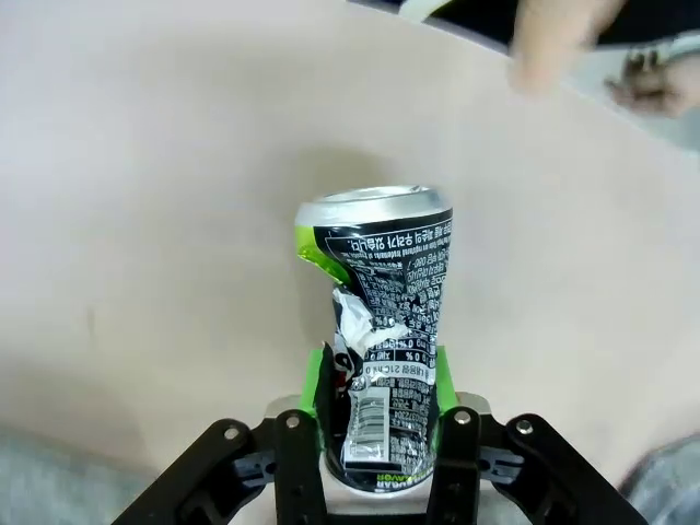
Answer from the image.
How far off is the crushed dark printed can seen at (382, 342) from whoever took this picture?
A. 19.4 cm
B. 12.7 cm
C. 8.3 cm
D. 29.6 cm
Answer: B.
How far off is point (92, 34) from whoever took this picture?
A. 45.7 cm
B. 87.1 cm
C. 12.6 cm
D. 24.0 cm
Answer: C.
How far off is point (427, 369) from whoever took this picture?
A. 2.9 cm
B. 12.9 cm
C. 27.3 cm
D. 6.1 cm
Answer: B.
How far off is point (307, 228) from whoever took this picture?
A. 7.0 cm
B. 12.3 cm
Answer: B.
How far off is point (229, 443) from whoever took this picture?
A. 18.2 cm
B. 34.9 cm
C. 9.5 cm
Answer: C.
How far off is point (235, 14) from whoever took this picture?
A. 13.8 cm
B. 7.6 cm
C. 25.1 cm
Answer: A.
